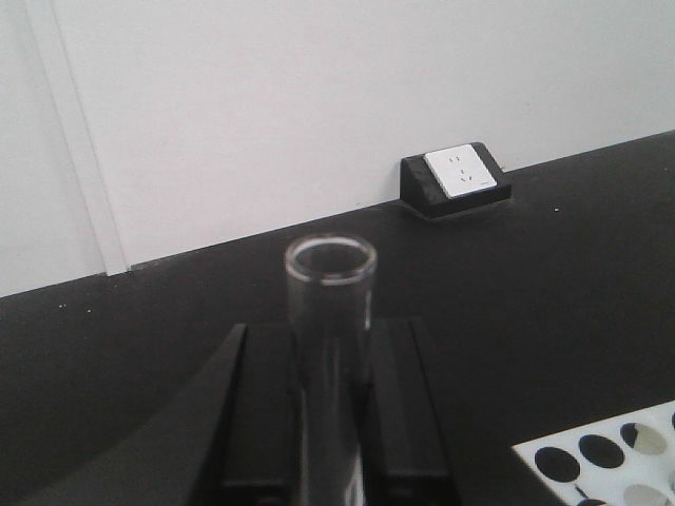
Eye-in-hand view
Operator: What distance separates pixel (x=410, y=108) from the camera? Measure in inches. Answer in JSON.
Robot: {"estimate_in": 30.6}
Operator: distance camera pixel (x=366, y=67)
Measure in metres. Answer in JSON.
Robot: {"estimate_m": 0.724}
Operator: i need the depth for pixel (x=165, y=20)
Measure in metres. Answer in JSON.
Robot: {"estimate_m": 0.600}
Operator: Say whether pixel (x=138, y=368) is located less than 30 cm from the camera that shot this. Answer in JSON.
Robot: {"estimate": false}
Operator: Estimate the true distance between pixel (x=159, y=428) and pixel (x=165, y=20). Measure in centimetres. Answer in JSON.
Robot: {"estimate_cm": 60.8}
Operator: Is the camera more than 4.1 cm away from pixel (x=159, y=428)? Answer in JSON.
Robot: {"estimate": true}
